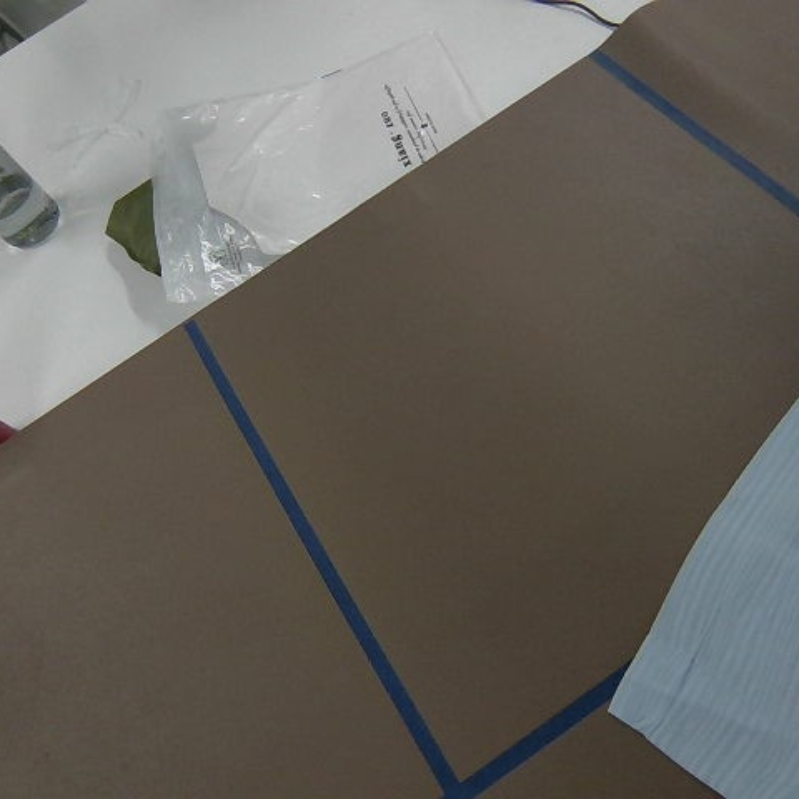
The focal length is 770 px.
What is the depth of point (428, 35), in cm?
85.2
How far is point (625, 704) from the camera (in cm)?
41.7
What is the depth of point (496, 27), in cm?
83.3
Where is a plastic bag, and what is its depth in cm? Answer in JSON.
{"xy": [255, 170], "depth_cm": 77.8}
